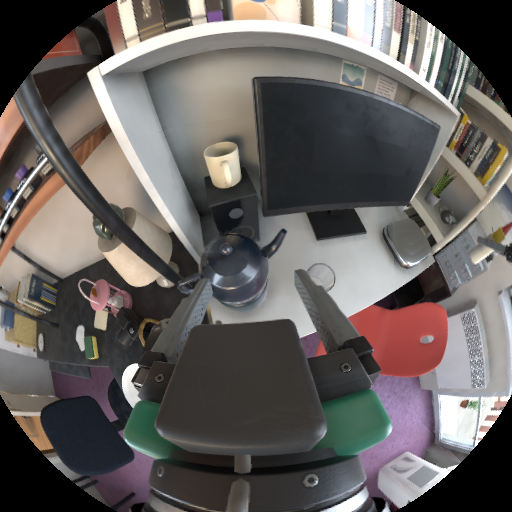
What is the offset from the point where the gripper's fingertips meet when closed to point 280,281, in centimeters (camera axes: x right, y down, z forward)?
(7.7, 5.1, 35.1)

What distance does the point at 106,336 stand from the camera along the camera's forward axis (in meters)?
0.469

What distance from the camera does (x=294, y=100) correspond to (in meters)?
0.228

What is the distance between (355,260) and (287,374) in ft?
1.985

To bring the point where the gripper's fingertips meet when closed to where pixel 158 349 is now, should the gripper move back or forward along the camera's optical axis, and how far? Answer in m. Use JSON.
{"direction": "back", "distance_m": 0.093}

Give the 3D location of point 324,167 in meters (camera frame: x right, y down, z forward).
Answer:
(0.162, -0.209, 0.356)

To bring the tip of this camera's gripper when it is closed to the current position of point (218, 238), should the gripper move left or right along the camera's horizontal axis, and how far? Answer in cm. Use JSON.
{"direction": "left", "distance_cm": 7.4}

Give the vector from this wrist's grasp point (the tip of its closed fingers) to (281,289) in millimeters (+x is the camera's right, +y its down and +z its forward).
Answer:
(78, 73, 340)

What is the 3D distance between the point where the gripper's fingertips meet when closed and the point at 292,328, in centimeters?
12.4

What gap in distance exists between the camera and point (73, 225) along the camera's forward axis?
41.7 cm

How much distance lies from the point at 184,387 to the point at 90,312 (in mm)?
911

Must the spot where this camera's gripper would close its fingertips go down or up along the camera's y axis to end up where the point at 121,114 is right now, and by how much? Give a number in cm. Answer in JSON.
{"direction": "up", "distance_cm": 22.1}

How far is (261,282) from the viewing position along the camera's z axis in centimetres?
34.0

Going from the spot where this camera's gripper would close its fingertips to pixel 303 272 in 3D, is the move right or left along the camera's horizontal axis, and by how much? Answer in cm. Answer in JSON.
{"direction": "right", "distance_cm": 4.6}

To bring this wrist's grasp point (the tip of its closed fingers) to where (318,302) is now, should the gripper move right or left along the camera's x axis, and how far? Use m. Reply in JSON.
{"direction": "right", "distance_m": 0.044}

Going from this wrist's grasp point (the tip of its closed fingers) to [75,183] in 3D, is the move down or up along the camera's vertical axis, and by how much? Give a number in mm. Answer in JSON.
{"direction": "up", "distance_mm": 109}

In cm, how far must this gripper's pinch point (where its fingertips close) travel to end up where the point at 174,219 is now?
25.7

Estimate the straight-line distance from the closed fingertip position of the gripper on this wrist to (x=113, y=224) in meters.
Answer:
0.213

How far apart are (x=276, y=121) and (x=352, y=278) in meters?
0.491

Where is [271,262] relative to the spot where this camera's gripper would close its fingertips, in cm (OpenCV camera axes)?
(5.2, -0.5, 38.2)
